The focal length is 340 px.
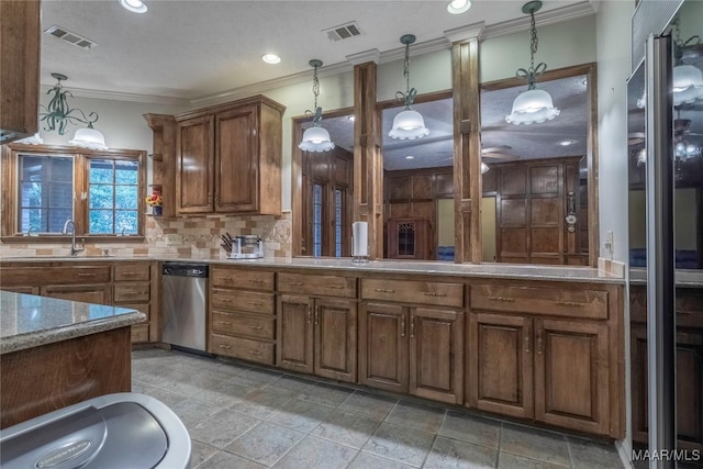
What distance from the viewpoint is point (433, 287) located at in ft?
7.20

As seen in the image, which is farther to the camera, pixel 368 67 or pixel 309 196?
pixel 309 196

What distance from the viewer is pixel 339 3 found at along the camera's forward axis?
2.41m

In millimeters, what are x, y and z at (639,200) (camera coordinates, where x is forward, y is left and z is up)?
(1312, -1105, 130)

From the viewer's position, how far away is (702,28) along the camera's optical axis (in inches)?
35.5

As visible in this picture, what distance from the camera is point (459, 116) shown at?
2727mm

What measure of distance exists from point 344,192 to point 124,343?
4.99 metres

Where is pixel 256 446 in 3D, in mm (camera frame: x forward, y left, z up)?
(1820, 505, -1128)

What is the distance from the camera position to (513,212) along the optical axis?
6.23 meters

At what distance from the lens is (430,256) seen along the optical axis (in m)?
6.96

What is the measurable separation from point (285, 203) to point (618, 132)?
2747 mm

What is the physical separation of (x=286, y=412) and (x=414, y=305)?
1.07m

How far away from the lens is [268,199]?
339 centimetres

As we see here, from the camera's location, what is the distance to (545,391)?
191 cm

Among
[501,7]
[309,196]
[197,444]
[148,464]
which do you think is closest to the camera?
[148,464]

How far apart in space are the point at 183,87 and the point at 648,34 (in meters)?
4.01

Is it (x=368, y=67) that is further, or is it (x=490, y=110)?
(x=490, y=110)

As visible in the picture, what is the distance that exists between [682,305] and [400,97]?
8.10 feet

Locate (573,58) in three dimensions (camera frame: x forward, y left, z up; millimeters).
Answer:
(2439, -1586, 1253)

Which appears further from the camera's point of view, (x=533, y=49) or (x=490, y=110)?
(x=490, y=110)

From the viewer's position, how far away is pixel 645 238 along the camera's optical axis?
4.06 feet

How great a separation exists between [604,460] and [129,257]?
161 inches

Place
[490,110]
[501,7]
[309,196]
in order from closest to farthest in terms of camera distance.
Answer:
[501,7]
[490,110]
[309,196]
